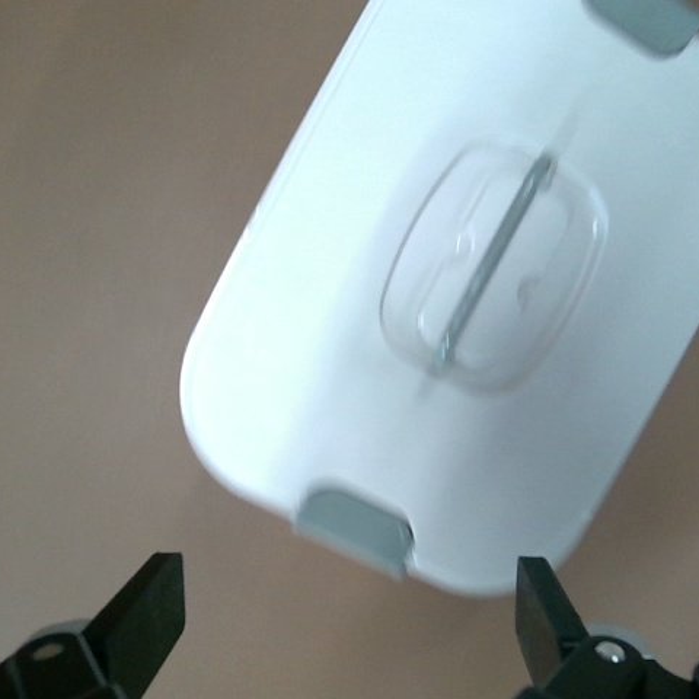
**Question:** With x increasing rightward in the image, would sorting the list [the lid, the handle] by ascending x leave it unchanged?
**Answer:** yes

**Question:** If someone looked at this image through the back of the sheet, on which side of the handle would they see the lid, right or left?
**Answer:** right

